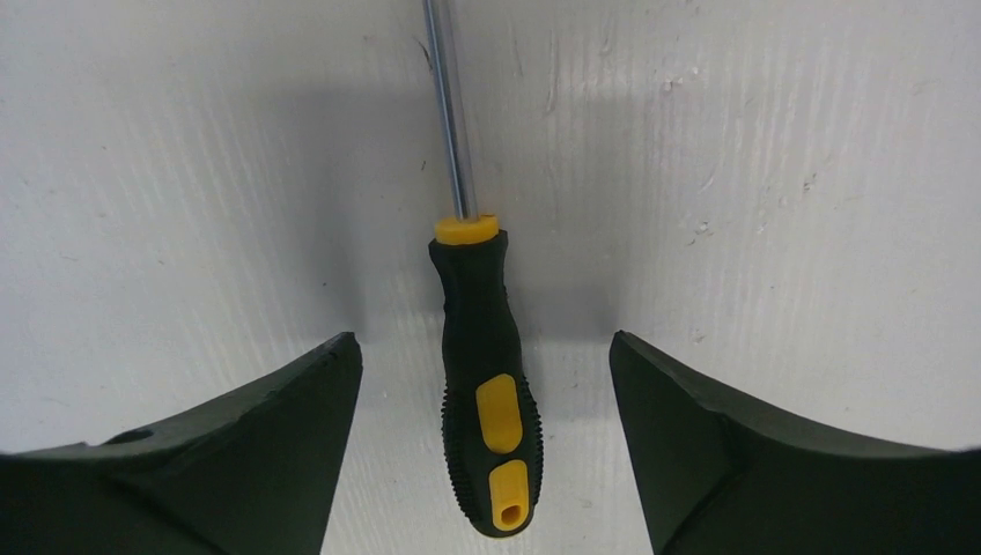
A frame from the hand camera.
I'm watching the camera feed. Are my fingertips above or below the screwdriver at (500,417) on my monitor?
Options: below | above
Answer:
above
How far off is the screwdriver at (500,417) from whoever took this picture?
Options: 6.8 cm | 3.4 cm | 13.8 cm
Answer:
13.8 cm
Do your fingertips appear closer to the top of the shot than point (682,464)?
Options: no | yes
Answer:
yes
